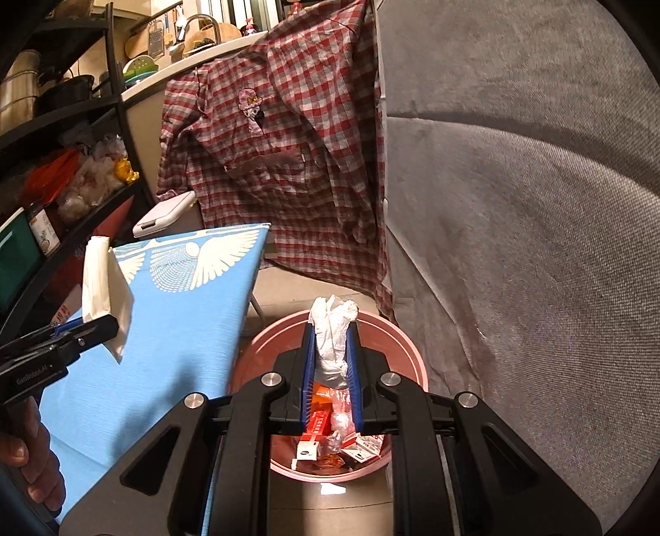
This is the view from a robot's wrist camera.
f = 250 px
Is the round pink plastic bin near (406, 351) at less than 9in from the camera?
No
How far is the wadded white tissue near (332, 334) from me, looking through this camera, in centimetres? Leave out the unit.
11.7
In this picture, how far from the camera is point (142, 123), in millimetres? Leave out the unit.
609
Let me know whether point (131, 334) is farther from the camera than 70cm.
No
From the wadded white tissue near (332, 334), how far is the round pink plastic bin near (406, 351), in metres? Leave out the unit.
0.234
